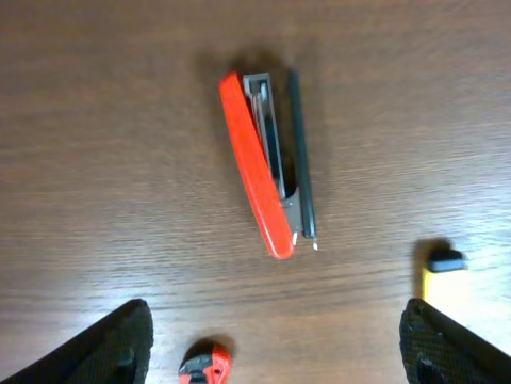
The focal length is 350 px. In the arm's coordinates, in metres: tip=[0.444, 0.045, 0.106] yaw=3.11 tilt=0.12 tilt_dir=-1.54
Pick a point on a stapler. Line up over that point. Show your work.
Stapler: pixel (273, 165)
Where the gripper would land: (279, 195)
Gap right in the picture ≈ -0.004 m
Gap up in the picture ≈ 0.016 m
Picture right, in the arm's axes = (cos(yaw), sin(yaw)) = (cos(3.11), sin(3.11)) = (-1.000, 0.032)
Picture up, in the arm's axes = (-sin(yaw), cos(yaw)) = (-0.032, -1.000)
Move = gap right × picture right + gap up × picture up = -0.004 × (-1.000, 0.032) + 0.016 × (-0.032, -1.000) = (0.003, -0.016) m
Target = tip + move = (0.444, 0.045) + (0.003, -0.016) = (0.447, 0.029) m
Length of the move = √(0.003² + (-0.016)²) = 0.016 m
Already lined up (within 0.02 m)? 0.016 < 0.02, so yes
